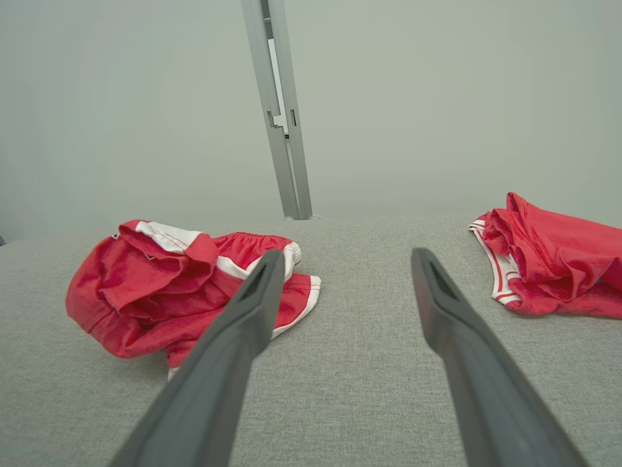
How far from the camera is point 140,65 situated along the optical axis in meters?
0.735

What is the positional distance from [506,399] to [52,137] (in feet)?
3.649

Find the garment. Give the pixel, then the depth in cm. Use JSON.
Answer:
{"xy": [168, 292], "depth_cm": 25.0}

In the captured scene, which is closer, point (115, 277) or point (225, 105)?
point (115, 277)

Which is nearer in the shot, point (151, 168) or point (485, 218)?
point (485, 218)

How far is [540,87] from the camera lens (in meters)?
0.612

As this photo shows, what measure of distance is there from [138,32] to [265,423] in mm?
817

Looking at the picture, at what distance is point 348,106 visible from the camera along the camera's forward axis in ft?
2.287

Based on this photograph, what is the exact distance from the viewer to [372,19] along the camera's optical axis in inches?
24.08

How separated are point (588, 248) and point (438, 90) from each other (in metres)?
0.474

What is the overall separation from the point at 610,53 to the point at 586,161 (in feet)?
0.719

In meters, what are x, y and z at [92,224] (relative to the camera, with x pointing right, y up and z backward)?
(-0.641, 0.026, -0.978)

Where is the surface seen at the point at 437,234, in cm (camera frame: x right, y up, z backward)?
(17.1, -0.2, -42.0)

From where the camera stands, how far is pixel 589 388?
208 mm

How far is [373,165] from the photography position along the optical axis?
2.463 feet

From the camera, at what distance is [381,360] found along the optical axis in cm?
25.4

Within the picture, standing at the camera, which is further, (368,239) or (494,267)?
(368,239)

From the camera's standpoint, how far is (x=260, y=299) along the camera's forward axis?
86 mm
